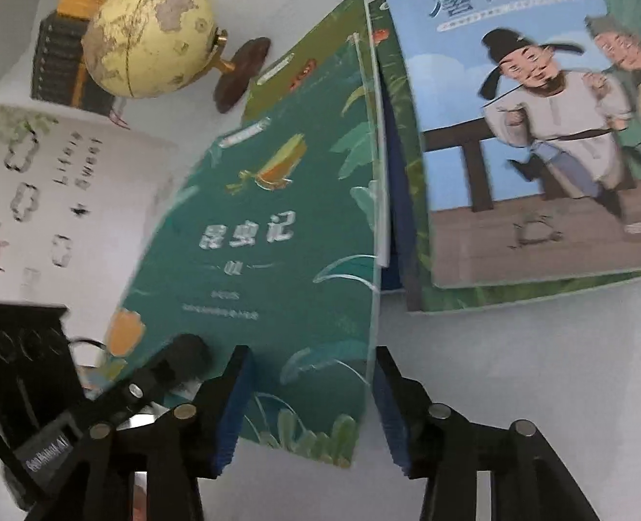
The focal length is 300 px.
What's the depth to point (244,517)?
18.2 cm.

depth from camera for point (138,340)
15.1 cm.

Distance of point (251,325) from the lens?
13.1 cm.

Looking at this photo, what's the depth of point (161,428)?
6.2 cm.

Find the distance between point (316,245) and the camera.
13.1 cm.

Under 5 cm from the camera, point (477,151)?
No.

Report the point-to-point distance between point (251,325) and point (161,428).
7.1 cm.

